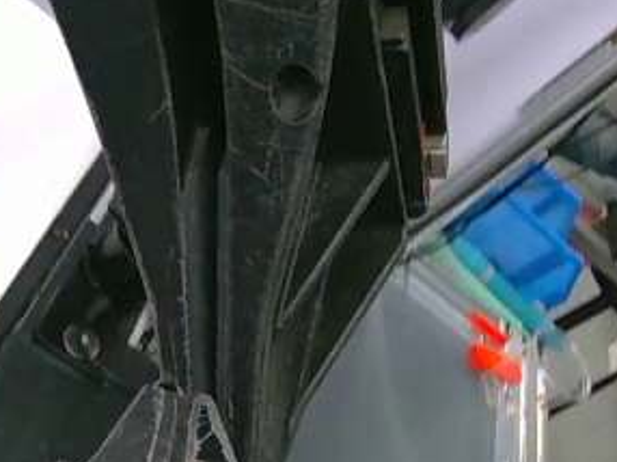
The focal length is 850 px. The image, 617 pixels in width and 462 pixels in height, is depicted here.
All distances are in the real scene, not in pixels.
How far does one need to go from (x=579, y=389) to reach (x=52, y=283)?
78.7 centimetres

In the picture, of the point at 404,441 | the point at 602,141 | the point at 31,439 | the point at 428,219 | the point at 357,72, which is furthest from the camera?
the point at 602,141

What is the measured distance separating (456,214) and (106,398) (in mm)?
447

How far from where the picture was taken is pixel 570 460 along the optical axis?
8.405 ft

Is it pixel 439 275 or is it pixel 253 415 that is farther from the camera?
pixel 439 275

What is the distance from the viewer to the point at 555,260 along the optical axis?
3.801 feet

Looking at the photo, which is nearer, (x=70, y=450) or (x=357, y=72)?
(x=357, y=72)

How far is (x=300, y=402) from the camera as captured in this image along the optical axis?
17.1 centimetres

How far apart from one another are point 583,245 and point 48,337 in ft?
3.40

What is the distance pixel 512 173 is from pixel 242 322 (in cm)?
76.3

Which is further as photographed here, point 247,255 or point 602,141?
point 602,141

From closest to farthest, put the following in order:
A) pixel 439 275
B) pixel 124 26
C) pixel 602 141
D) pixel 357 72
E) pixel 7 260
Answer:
pixel 124 26 < pixel 357 72 < pixel 7 260 < pixel 439 275 < pixel 602 141

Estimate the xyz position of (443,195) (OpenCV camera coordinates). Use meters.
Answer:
(0.138, -0.035, 0.917)

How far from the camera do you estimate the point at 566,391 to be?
113.9 centimetres

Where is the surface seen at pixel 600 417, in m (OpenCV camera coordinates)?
(0.941, 0.610, 2.828)

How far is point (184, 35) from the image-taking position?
156mm

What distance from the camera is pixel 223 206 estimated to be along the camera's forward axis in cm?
15.7

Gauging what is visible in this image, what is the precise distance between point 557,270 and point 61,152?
69.5 cm

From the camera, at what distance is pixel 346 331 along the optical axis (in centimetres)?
18.7

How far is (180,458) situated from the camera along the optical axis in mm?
105

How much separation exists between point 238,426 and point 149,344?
0.55m

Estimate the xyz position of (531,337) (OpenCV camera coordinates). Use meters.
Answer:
(0.282, 0.138, 1.115)

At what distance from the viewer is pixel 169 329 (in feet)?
0.52
